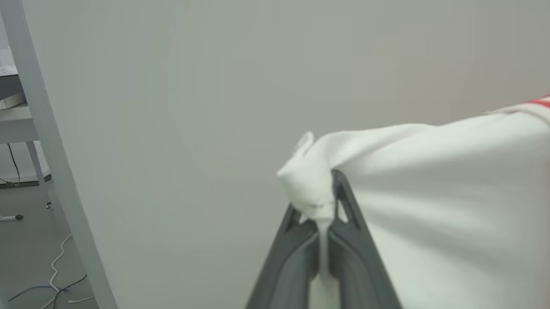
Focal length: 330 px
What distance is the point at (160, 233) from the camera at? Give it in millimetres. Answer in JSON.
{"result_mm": 410}

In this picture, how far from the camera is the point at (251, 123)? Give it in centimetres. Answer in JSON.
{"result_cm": 35.4}

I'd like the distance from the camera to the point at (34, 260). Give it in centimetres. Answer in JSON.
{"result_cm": 156.1}

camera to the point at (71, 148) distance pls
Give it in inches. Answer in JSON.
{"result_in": 15.4}

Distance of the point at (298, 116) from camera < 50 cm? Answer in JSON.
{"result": true}

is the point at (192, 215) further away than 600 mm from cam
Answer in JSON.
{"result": false}

